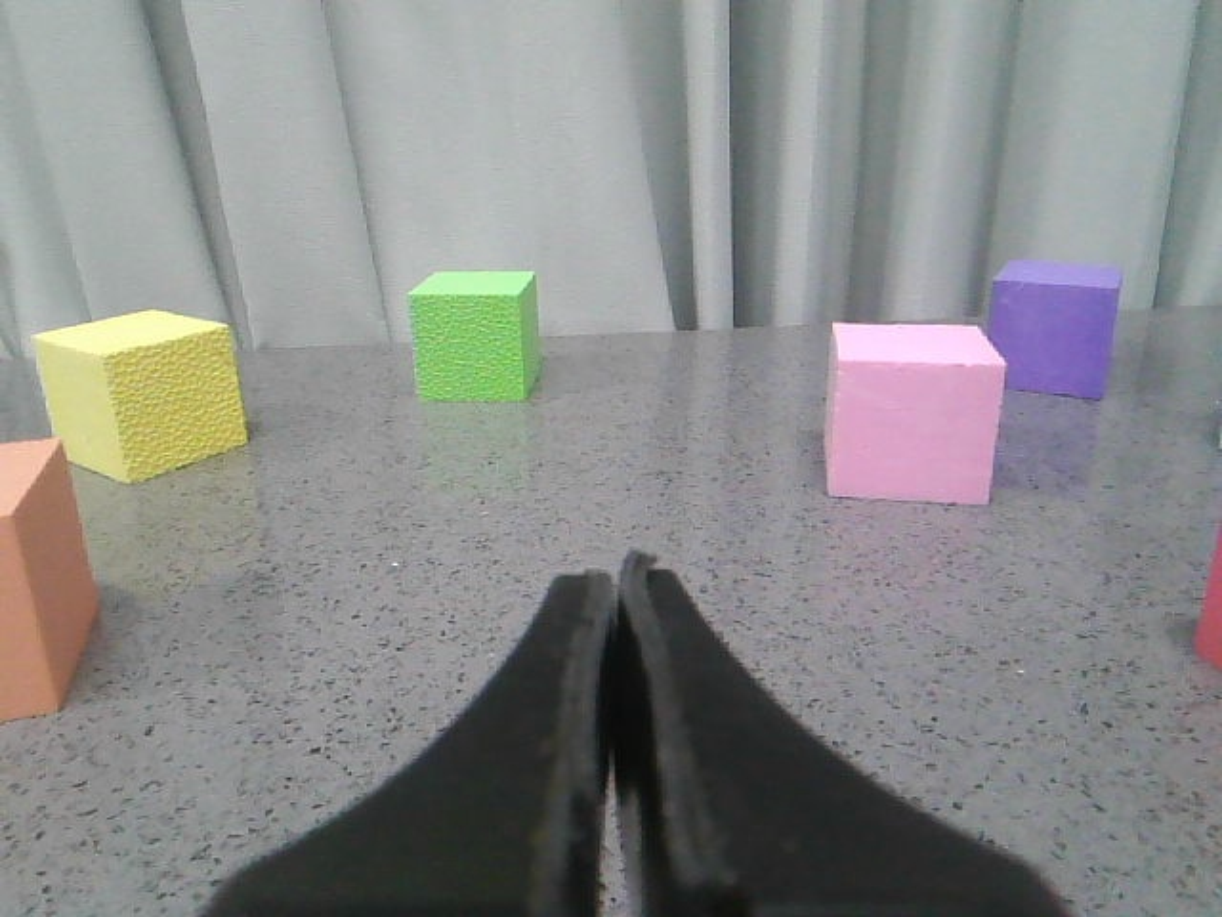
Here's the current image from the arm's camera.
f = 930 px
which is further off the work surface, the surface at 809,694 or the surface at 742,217 surface at 742,217
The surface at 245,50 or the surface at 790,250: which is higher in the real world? surface at 245,50
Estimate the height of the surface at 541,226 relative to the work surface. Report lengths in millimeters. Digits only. 71
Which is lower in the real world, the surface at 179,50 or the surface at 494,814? surface at 494,814
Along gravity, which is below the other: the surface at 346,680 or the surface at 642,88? surface at 346,680
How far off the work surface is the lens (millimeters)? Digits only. 164
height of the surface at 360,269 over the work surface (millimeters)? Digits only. 48
